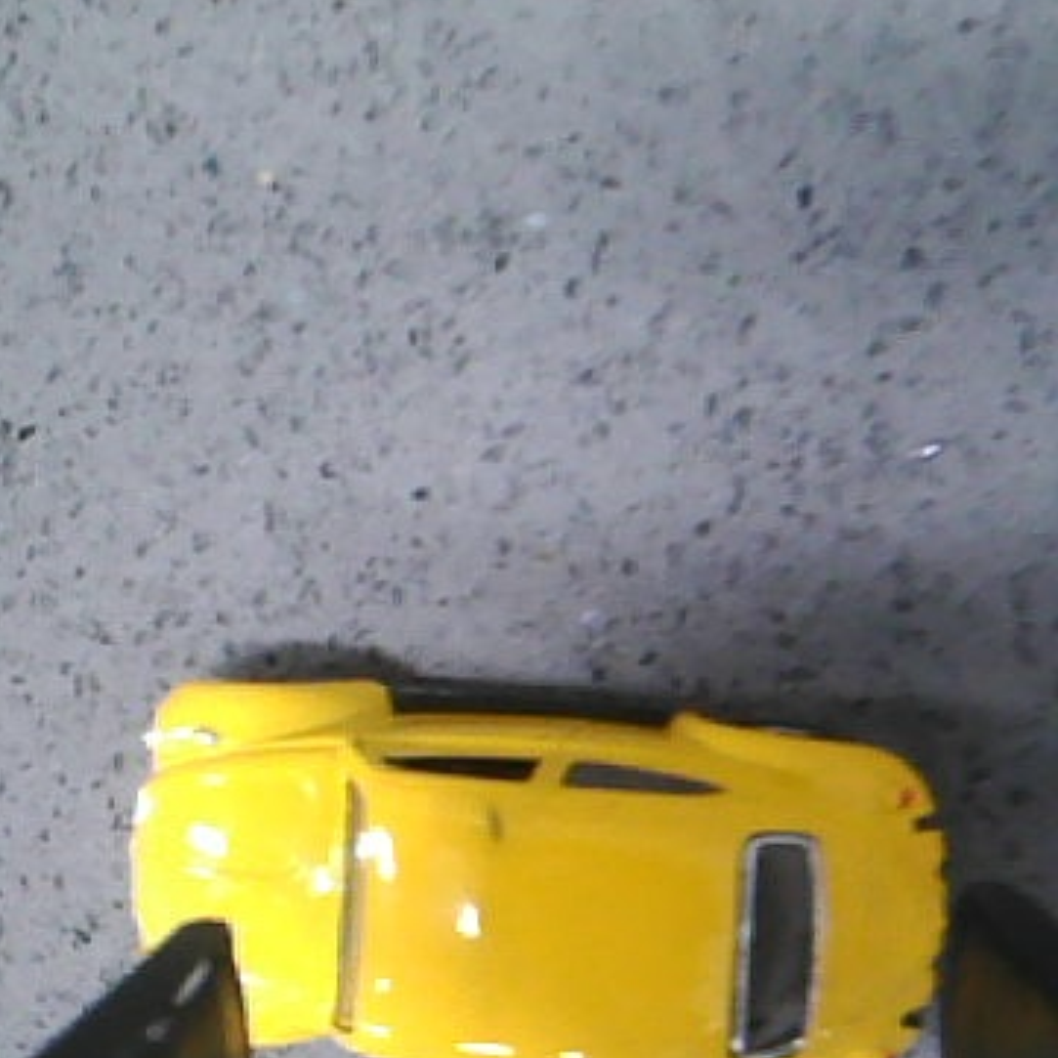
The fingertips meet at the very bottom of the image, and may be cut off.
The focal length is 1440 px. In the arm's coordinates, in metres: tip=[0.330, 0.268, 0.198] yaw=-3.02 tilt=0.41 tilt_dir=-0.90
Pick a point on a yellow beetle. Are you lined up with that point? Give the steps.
Yellow beetle: pixel (505, 892)
Spot straight below the gripper: (711, 890)
Gap right in the picture: about -0.023 m
Gap up in the picture: about 0.001 m
Picture right, in the arm's axes = (cos(yaw), sin(yaw)) = (cos(-3.02), sin(-3.02)) = (-0.993, -0.121)
Picture up, in the arm's axes = (-sin(yaw), cos(yaw)) = (0.121, -0.993)
Move = gap right * picture right + gap up * picture up = -0.023 * (-0.993, -0.121) + 0.001 * (0.121, -0.993) = (0.023, 0.002) m
Target = tip + move = (0.330, 0.268) + (0.023, 0.002) = (0.353, 0.270) m
Length of the move = sqrt(0.023^2 + 0.002^2) = 0.023 m
Lined up (within 0.02 m)? 0.023 >= 0.02, so no
